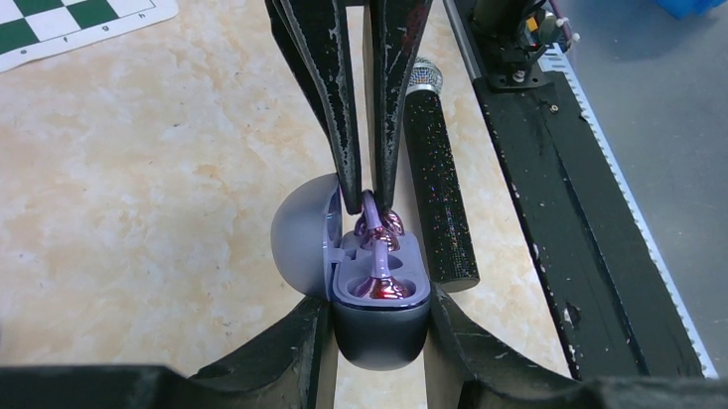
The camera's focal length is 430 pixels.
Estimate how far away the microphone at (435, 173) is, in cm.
37.1
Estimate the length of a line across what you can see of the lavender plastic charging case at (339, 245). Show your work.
Actual span ≈ 6.1 cm
Endpoints: (296, 189), (420, 348)
Apparent span = √((420 - 296)² + (348 - 189)²) = 202 px
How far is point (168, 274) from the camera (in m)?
0.33
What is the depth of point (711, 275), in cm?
40.8
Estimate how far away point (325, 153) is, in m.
0.40
